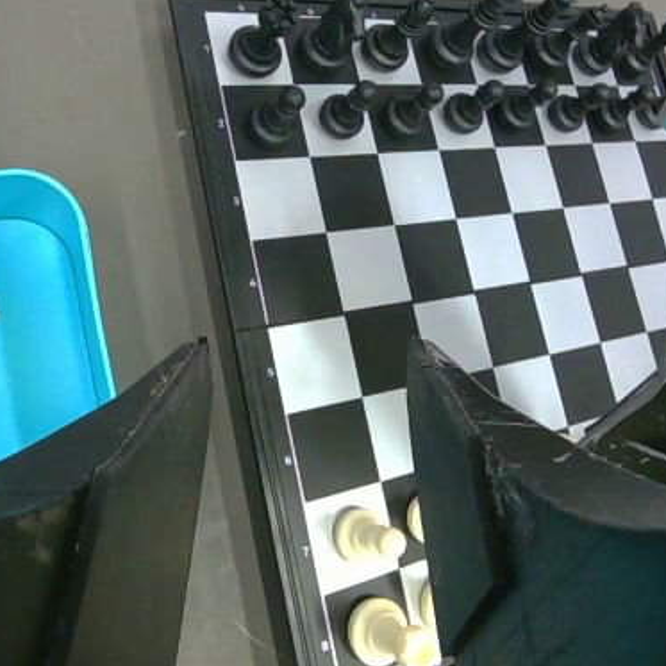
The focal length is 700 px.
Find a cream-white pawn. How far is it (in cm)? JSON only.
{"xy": [361, 536], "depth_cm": 26.6}
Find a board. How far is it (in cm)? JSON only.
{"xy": [525, 250], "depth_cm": 35.0}
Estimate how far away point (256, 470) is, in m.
0.287
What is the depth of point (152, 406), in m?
0.105
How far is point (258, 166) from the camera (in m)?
0.301
